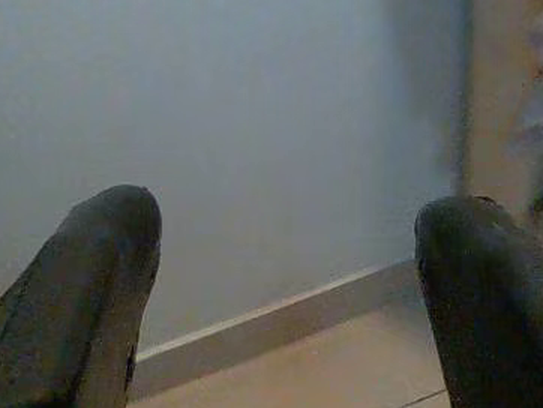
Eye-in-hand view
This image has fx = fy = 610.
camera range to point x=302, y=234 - 88.3 centimetres
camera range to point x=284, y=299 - 93.9 centimetres
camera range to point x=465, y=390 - 8.5 centimetres
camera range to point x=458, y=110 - 85.2 centimetres
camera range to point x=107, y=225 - 8.1 centimetres
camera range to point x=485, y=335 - 7.7 centimetres
